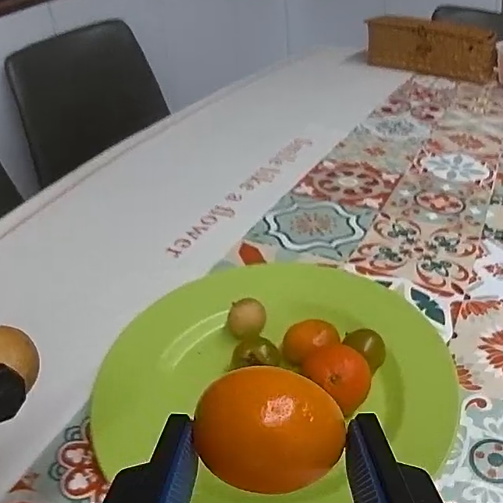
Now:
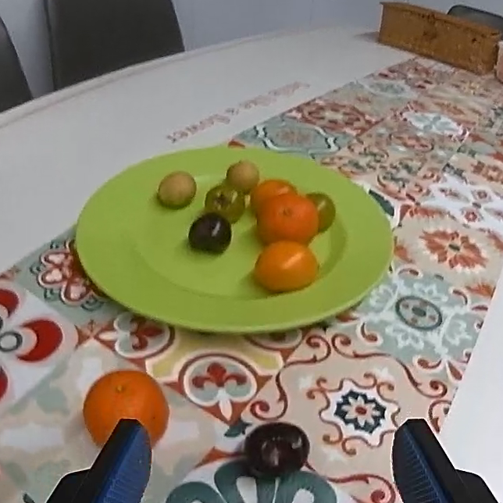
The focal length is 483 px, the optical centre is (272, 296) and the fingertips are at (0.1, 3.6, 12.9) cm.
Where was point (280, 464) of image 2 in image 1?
out of view
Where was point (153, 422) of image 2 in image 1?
out of view
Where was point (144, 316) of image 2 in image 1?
out of view
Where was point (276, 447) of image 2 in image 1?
out of view
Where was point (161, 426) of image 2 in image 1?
out of view
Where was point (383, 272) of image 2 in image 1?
[455, 422]
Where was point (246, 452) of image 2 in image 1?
out of view
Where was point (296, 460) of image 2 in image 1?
out of view
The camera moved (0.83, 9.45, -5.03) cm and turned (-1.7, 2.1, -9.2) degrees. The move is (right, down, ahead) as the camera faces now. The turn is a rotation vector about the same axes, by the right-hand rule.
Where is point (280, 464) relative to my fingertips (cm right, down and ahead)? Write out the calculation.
In image 1: out of view, so can't triangulate
Depth ≈ 19.9 cm
Right of the camera ≈ 0.4 cm
Down from the camera ≈ 7.2 cm
Offset = (right, down, depth) - fingertips = (0.4, 7.2, 19.9) - (0.1, 3.6, 12.9) = (0.3, 3.6, 7.0) cm
If I closed now, would that point be between the fingertips? no
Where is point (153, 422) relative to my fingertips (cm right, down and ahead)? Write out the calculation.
In image 1: out of view, so can't triangulate
Depth ≈ 20.2 cm
Right of the camera ≈ -5.2 cm
Down from the camera ≈ 5.5 cm
Offset = (right, down, depth) - fingertips = (-5.2, 5.5, 20.2) - (0.1, 3.6, 12.9) = (-5.3, 1.9, 7.3) cm
If I closed now, would that point be between the fingertips? no
